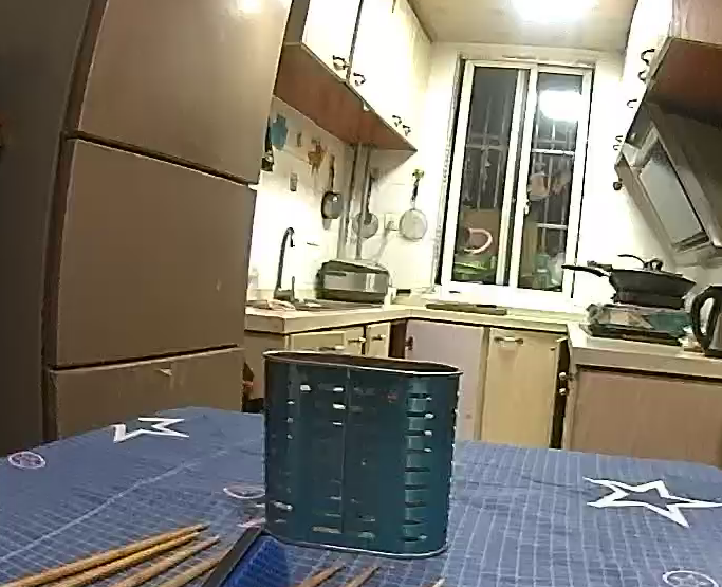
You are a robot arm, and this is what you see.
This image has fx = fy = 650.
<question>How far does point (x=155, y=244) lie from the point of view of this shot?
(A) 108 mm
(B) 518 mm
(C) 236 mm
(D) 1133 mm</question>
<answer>D</answer>
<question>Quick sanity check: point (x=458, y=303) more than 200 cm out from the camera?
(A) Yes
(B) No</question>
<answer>A</answer>
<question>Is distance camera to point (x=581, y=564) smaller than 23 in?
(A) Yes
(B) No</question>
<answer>A</answer>
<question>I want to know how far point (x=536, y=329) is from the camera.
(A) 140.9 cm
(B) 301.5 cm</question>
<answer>B</answer>
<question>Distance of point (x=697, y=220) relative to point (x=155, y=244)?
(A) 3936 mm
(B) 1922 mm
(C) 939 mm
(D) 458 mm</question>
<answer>B</answer>
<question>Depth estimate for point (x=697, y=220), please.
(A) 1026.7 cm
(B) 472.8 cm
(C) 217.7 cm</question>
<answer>C</answer>
